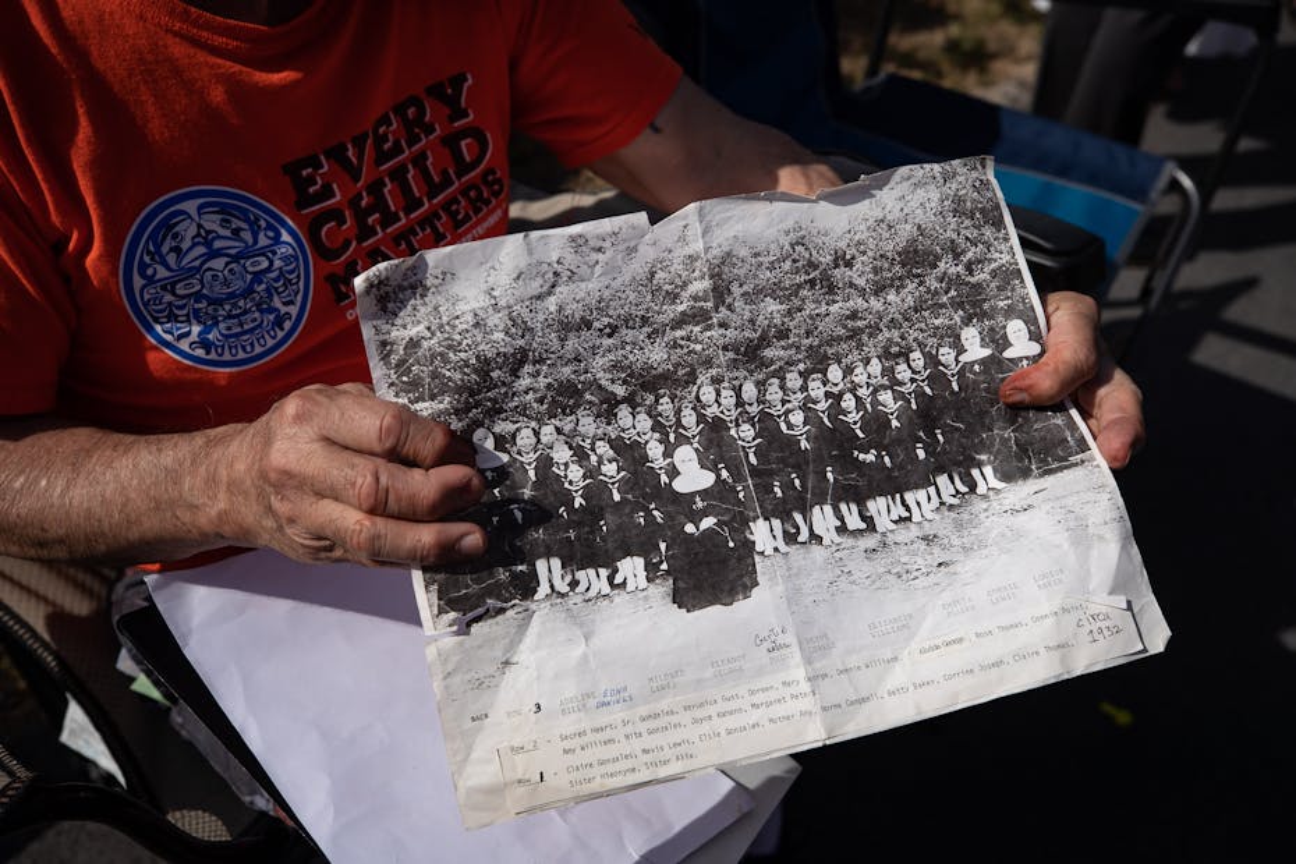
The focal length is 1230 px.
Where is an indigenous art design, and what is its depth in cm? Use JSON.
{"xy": [216, 278], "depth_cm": 61.7}
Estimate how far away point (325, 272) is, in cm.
64.9
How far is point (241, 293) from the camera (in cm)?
62.8
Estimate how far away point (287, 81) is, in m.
0.617
